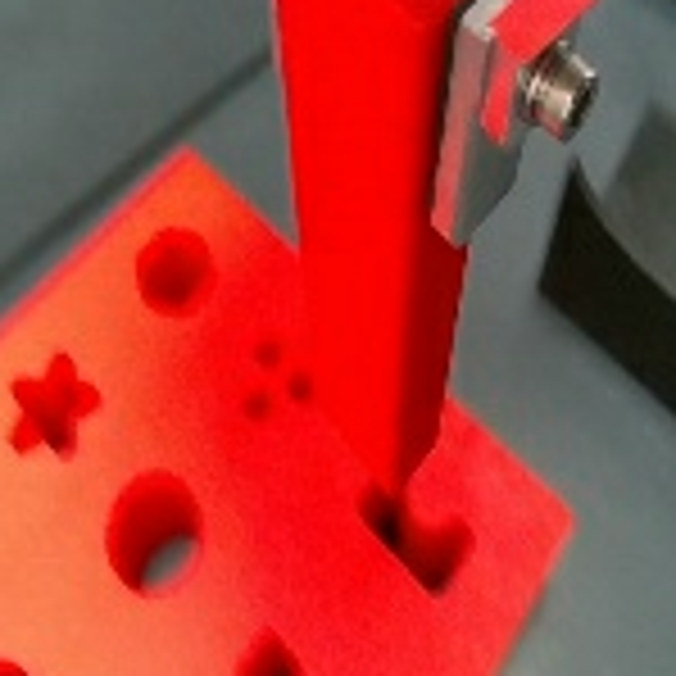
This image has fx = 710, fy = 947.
Query: The surface at x=555, y=587 vs the surface at x=333, y=215: how much deeper into the scene is the first?
A. 0.237 meters
B. 0.103 meters
C. 0.156 meters
Result: C
Query: Find the depth of the surface at x=120, y=328.
A. 0.607 meters
B. 0.322 meters
Result: B
Query: what depth is the surface at x=573, y=260 at
A. 0.050 meters
B. 0.186 meters
C. 0.097 meters
D. 0.357 meters
Result: D
Query: Is the surface at x=333, y=83 farther from the camera than the surface at x=15, y=560, or is it the other way around?
A. the surface at x=333, y=83
B. the surface at x=15, y=560
Result: B
Query: So how far away from us is the surface at x=365, y=419 in this picture?
A. 0.344 meters
B. 0.217 meters
C. 0.137 meters
Result: B
Query: How far is the surface at x=333, y=215 located from the surface at x=333, y=83?
A. 0.050 meters
B. 0.032 meters
Result: B
